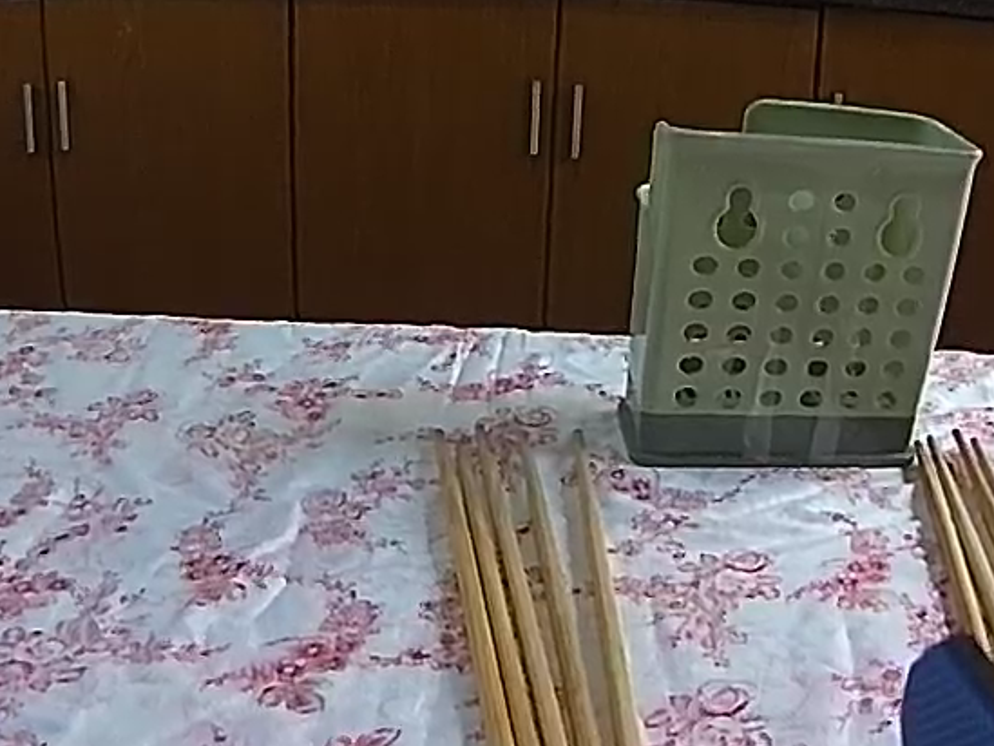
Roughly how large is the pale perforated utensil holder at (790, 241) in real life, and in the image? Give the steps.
Actual size: about 15.4 cm
Edges: (785, 461), (814, 104)
Apparent size = sqrt((814 - 785)^2 + (461 - 104)^2) = 358 px
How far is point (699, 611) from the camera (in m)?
0.362
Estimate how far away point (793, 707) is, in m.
0.314
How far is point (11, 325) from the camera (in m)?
0.577
